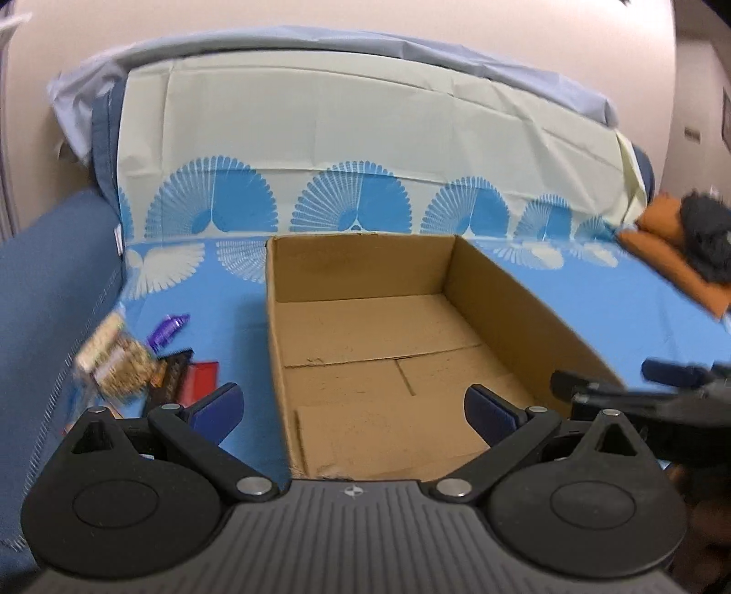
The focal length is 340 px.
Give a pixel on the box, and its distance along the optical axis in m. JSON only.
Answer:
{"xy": [360, 265], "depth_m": 0.463}

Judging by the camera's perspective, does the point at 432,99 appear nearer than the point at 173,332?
No

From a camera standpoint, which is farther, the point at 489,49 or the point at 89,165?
the point at 489,49

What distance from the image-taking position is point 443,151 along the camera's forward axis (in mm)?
714

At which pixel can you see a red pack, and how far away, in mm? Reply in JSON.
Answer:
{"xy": [200, 376], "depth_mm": 363}

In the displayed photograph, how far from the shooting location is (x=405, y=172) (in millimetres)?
706

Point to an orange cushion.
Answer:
(658, 246)

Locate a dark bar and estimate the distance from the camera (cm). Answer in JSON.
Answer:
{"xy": [171, 374], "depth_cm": 33.8}

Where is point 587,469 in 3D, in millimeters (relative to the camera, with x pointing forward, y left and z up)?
(53, -48, -35)

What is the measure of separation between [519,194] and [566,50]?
696mm

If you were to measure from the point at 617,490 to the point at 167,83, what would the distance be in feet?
2.53

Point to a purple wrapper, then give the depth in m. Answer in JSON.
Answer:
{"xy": [167, 331], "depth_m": 0.402}

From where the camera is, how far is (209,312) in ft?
1.59

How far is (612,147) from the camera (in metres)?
0.89

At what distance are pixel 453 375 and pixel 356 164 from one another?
48.6cm

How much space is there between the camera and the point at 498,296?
0.41 meters

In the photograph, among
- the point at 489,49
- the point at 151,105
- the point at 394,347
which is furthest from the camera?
the point at 489,49

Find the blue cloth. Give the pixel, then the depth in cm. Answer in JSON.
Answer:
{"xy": [616, 311], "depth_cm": 59.3}

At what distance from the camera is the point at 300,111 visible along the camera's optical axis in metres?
0.59

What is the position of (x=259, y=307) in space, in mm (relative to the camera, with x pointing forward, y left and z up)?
(508, 151, -4)

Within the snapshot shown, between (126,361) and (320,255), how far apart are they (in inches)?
11.02

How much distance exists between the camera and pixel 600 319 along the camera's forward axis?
0.56m

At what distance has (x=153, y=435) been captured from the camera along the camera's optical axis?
78 millimetres
